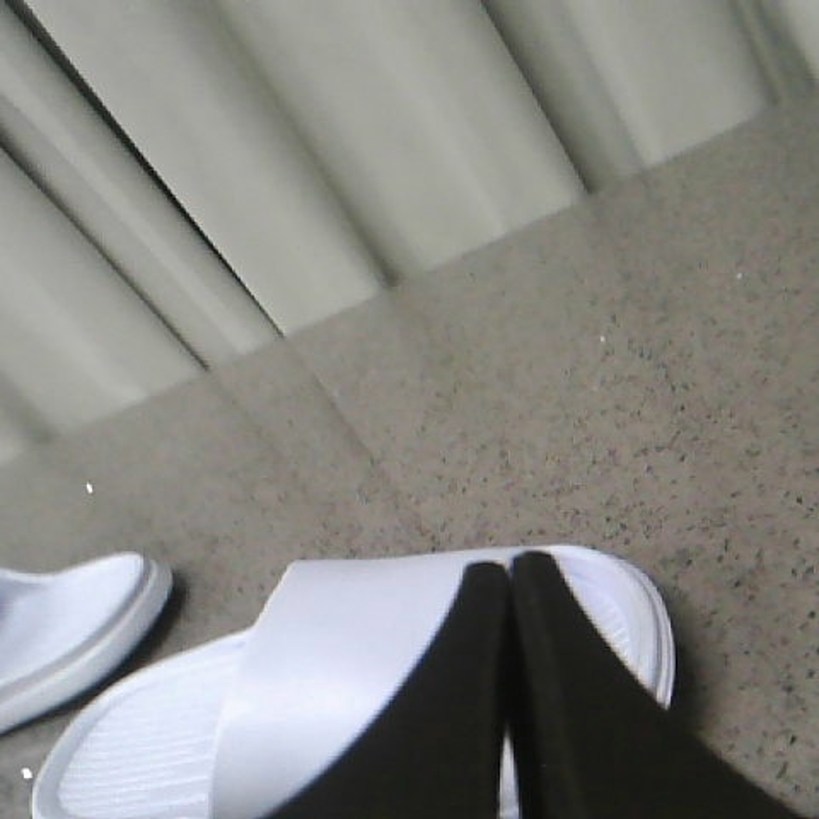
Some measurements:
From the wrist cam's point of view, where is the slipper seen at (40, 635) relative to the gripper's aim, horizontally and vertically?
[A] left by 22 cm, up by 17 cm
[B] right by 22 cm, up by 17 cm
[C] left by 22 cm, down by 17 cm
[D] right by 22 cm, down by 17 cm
C
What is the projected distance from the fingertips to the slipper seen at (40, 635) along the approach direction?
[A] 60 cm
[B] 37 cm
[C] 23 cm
C
